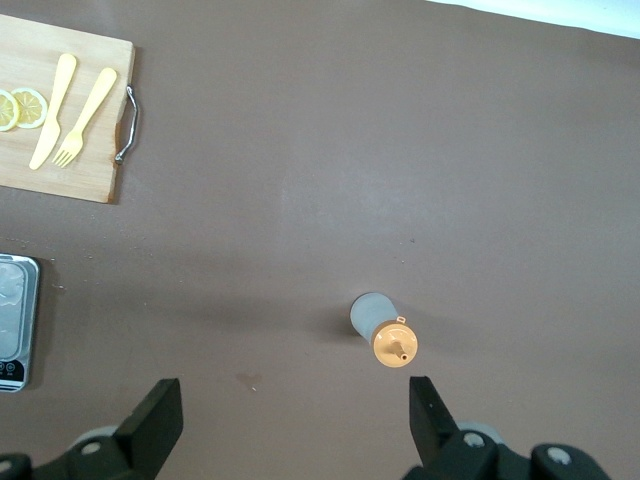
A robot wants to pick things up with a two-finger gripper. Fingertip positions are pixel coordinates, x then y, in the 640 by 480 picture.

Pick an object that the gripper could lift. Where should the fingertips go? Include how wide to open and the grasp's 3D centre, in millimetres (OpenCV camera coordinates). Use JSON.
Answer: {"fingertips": [[364, 354], [413, 318]], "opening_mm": 74, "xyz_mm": [82, 117, 479]}

